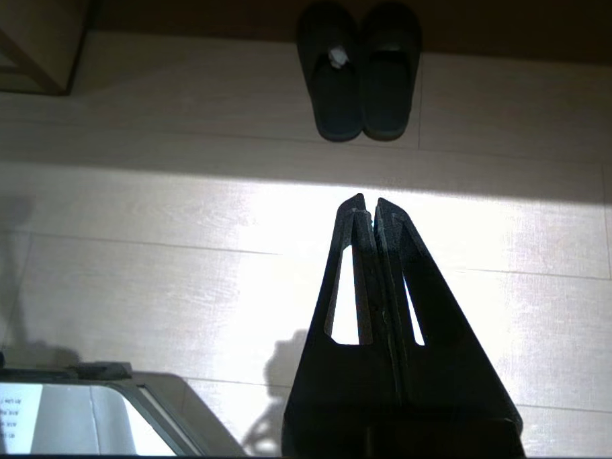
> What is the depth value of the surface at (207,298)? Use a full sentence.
The depth of the surface at (207,298) is 0.684 m.
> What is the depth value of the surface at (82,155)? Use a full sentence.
The depth of the surface at (82,155) is 0.758 m.
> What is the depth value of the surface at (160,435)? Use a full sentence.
The depth of the surface at (160,435) is 0.408 m.
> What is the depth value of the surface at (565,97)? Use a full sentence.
The depth of the surface at (565,97) is 0.717 m.
